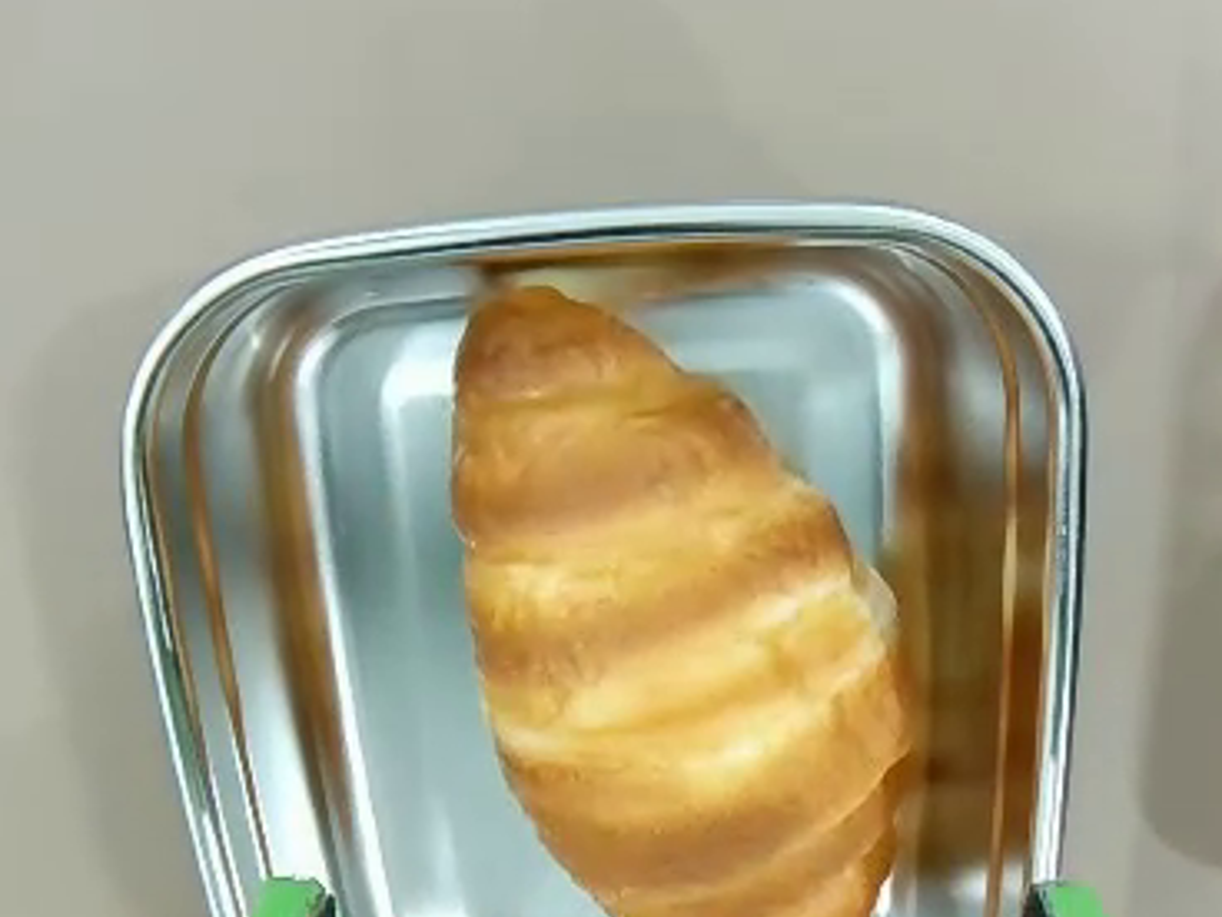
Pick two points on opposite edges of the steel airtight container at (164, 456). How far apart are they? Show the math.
Actual span ≈ 12.9 cm
Edges: (176, 776), (1066, 747)
Apparent span = √((1066 − 176)² + (776 − 747)²) = 890 px
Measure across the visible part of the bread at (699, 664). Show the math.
Actual span ≈ 6.3 cm
Edges: (485, 700), (897, 632)
Apparent span = √((897 − 485)² + (700 − 632)²) = 418 px
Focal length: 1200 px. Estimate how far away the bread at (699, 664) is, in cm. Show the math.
Depth = focal length × actual span ÷ apparent span = 1200 × 6.3 ÷ 418 = 18.1 cm
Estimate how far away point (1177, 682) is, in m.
0.231
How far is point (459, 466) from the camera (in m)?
0.171
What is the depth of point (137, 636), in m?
0.212
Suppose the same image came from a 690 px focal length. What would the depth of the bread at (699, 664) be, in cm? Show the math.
Depth = focal length × actual span ÷ apparent span = 690 × 6.3 ÷ 418 = 10.4 cm
